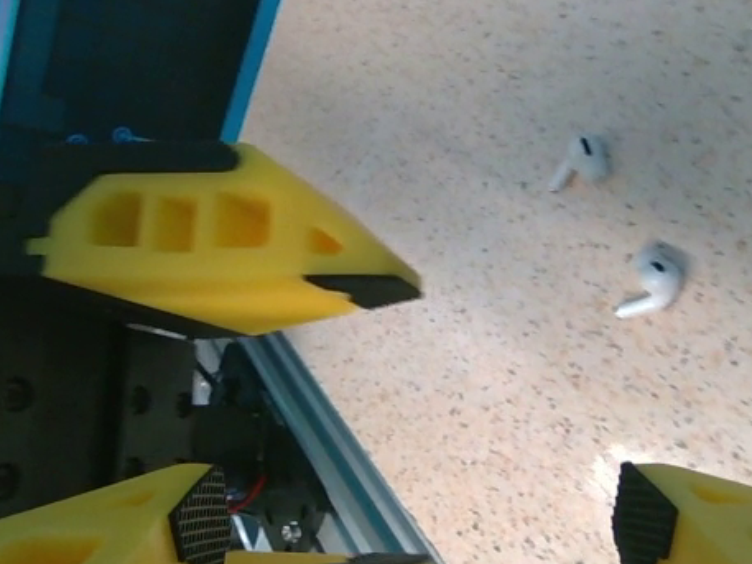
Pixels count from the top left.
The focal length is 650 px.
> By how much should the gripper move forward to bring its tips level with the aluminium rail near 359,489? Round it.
The aluminium rail near 359,489: 23 cm.
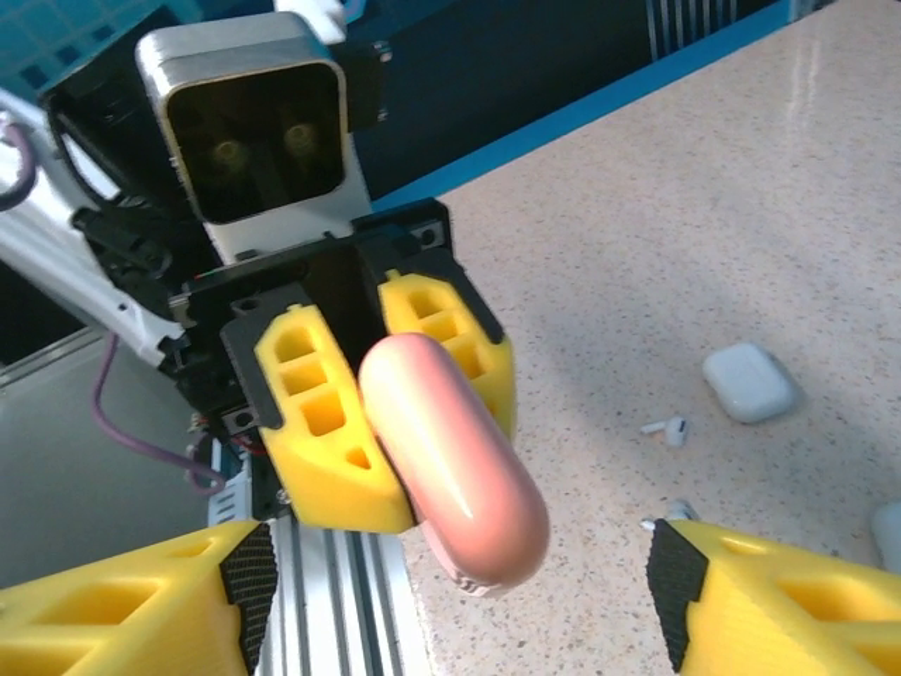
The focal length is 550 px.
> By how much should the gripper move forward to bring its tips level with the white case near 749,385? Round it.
The white case near 749,385: 26 cm.
